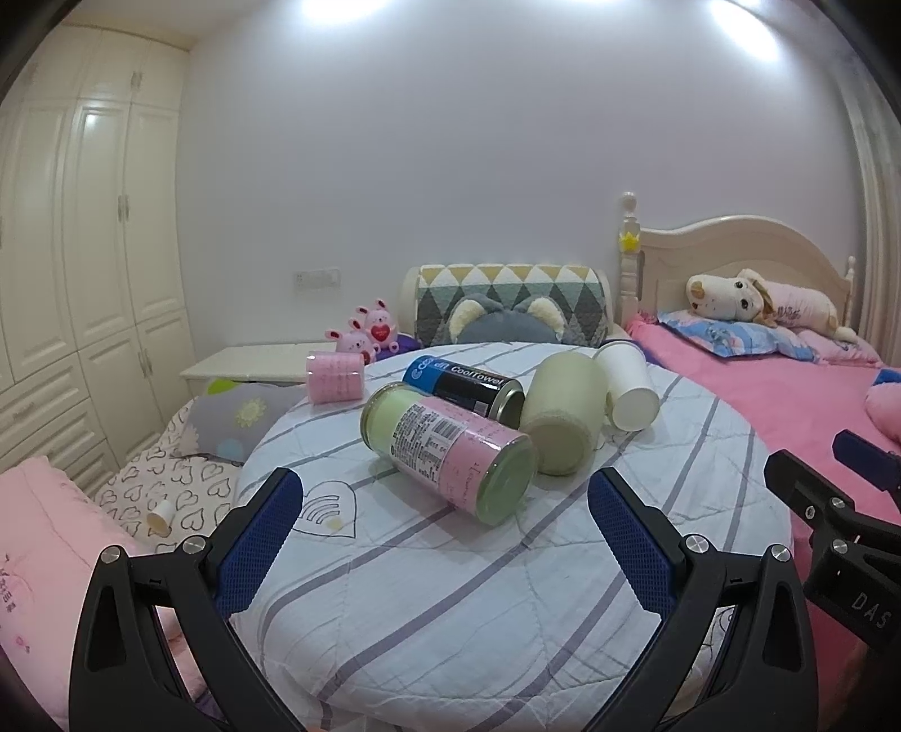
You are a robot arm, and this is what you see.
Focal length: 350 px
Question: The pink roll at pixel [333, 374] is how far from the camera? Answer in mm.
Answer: approximately 381 mm

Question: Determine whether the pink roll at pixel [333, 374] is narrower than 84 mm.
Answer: yes

